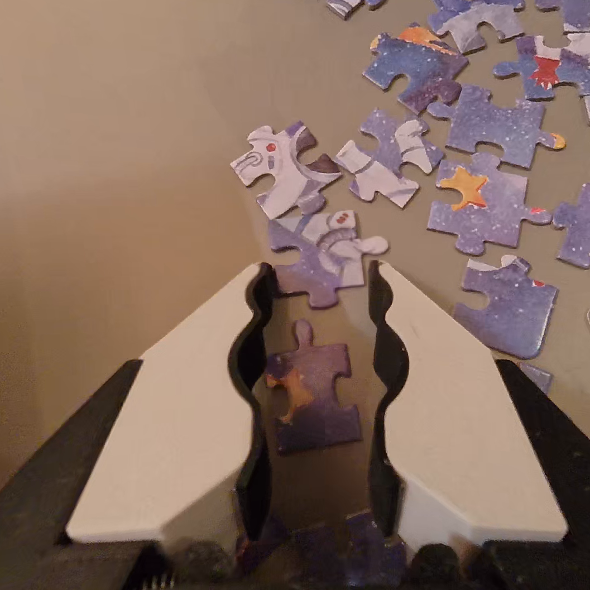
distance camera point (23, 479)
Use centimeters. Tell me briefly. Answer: Looks like 7.2 cm.
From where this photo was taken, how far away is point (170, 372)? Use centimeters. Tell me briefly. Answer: 9.3 cm or so.
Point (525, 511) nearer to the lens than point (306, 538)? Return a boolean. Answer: True
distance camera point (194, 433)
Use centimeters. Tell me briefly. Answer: Close to 7.8 cm.
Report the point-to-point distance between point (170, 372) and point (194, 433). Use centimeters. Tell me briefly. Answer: Roughly 1.8 cm in a straight line.
